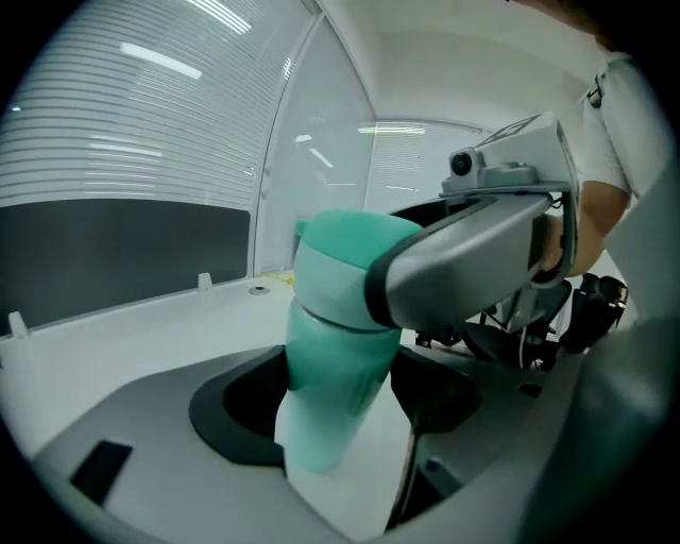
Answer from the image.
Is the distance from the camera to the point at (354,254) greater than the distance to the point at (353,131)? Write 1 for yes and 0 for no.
0
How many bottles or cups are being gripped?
Just one.
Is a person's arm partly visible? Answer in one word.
Yes
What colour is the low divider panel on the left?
The divider panel is dark grey.
